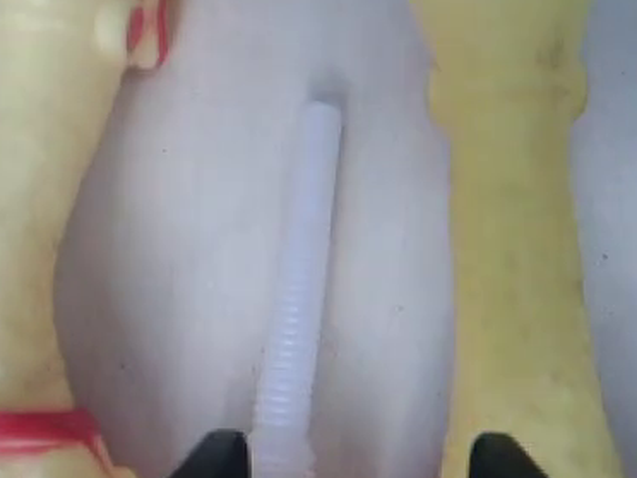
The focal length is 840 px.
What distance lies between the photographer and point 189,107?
223 mm

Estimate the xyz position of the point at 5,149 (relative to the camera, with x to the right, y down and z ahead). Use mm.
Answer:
(-68, -19, 189)

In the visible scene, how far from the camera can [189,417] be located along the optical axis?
0.206 meters

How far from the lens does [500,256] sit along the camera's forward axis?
0.160 metres

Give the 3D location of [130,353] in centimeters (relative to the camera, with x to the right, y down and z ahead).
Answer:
(-4.7, 2.9, 21.3)

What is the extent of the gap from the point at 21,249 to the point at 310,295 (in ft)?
0.218

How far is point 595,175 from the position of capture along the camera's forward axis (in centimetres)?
19.8

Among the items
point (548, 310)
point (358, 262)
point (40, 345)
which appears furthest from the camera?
point (358, 262)

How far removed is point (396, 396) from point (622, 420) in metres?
0.051

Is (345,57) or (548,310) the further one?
(345,57)

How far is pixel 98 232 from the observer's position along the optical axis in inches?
8.71

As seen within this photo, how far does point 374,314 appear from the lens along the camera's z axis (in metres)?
0.201

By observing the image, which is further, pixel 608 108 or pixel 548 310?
pixel 608 108

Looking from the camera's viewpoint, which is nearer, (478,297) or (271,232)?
(478,297)

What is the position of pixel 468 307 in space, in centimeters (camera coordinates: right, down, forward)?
(2.9, 1.3, 16.2)

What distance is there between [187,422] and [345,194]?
6.8 cm

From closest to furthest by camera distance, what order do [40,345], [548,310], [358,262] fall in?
1. [548,310]
2. [40,345]
3. [358,262]

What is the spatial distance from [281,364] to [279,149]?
5.4 centimetres

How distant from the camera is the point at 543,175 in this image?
16.4 cm

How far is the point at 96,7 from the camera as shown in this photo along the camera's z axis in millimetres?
195

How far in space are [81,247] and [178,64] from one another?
0.178ft

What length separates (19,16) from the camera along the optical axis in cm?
18.8
